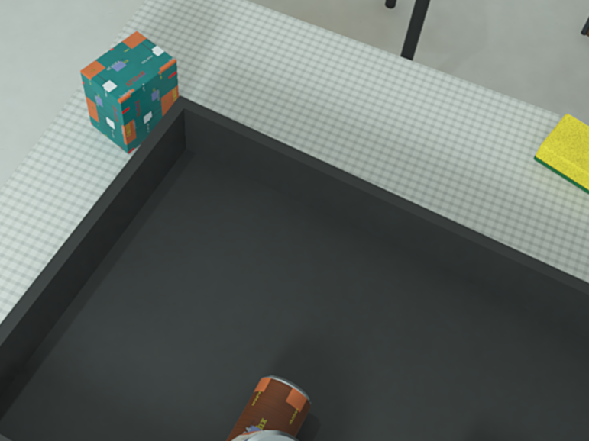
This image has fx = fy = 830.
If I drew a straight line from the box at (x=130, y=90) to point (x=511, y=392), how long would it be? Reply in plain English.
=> Measured point to point, the box at (x=130, y=90) and point (x=511, y=392) are 19.5 inches apart.
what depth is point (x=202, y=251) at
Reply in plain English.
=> Point (x=202, y=251) lies at roughly 34.4 inches from the camera.
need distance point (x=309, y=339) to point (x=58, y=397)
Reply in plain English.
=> Measured in 3D, the distance from point (x=309, y=339) to point (x=58, y=397) is 9.7 inches.
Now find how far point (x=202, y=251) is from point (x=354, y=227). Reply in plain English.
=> The direct distance between point (x=354, y=227) and point (x=202, y=251) works out to 6.6 inches.
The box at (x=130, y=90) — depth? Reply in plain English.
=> Along the camera's viewing axis, the box at (x=130, y=90) is 34.0 inches out.
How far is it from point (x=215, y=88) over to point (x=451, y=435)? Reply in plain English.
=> The distance of point (x=215, y=88) from point (x=451, y=435) is about 19.1 inches.
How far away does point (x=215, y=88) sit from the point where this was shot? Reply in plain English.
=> The distance between the lens and point (x=215, y=88) is 39.2 inches.
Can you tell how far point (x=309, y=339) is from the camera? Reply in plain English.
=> The distance from the camera to point (x=309, y=339) comes out to 32.7 inches.
